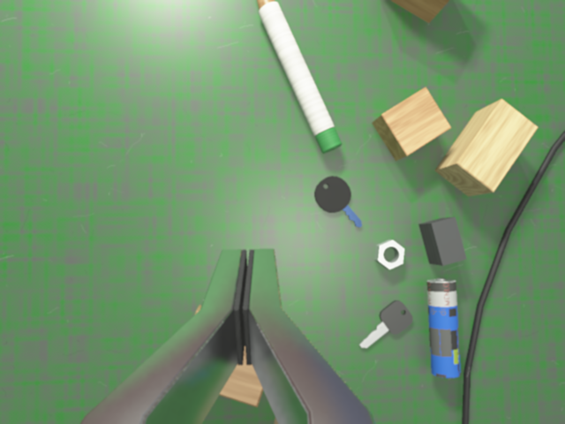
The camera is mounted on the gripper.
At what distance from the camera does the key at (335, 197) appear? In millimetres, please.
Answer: Depth: 349 mm.
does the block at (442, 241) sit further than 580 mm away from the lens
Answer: No
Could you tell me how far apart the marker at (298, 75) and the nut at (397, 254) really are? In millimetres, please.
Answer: Around 154 mm, point to point.
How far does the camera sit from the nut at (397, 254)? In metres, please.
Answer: The camera is 0.347 m from the nut at (397, 254).
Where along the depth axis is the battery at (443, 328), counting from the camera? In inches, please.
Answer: 13.2 in, roughly.
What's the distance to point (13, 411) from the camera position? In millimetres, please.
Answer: About 321 mm from the camera.
